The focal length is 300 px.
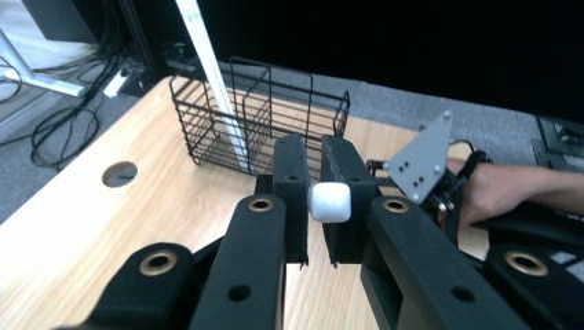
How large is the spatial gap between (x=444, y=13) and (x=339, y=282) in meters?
1.12

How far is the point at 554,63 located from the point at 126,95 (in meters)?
1.93

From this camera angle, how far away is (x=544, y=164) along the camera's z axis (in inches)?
52.39

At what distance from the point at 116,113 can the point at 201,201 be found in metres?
1.36

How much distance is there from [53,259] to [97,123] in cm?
131.5

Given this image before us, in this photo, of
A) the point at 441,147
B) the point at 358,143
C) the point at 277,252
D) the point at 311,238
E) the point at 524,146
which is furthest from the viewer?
the point at 524,146

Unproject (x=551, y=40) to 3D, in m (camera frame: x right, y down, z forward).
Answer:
(0.933, -0.448, 1.067)

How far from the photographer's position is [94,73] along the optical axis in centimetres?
170.0

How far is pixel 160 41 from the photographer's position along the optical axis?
58.44 inches

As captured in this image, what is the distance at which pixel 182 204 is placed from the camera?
0.41m

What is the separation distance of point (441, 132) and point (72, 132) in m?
1.63

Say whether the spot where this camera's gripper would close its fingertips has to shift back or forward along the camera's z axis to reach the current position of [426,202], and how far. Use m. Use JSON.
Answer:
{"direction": "forward", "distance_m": 0.208}

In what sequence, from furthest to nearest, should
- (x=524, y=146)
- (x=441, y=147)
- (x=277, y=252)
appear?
(x=524, y=146), (x=441, y=147), (x=277, y=252)

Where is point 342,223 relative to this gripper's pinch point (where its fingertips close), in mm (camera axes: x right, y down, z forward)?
(5, 15, -24)

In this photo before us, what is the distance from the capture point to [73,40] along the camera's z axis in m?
1.62

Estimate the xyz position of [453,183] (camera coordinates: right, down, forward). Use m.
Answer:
(0.162, 0.018, 0.298)

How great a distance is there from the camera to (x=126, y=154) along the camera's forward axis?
1.533 feet

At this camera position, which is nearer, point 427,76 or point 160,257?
point 160,257

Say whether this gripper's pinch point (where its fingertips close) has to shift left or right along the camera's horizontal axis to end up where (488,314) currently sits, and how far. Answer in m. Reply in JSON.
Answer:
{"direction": "right", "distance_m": 0.021}

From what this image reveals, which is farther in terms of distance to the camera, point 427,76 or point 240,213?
point 427,76

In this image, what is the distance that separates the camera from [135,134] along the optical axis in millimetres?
497

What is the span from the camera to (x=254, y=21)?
129.3 cm

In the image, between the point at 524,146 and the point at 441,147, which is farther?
the point at 524,146

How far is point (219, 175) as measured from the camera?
1.458ft

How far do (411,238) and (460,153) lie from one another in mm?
430

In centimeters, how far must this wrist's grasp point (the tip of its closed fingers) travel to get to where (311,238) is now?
28.4

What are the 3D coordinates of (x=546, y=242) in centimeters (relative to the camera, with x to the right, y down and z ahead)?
(30.9, 9.4, 36.0)
